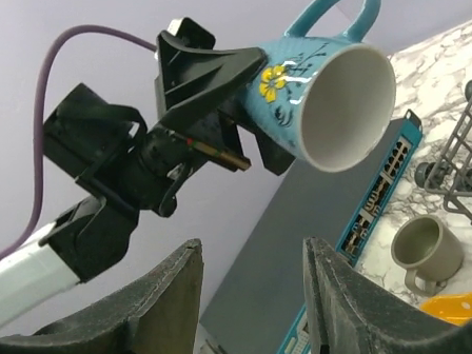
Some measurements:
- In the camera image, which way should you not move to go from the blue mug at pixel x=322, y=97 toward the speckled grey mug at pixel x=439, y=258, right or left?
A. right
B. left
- B.
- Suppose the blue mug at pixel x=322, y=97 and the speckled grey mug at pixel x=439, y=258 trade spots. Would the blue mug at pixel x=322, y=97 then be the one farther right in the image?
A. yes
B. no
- A.
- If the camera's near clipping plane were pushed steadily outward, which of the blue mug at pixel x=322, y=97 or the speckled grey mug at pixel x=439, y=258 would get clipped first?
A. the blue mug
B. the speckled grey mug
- A.
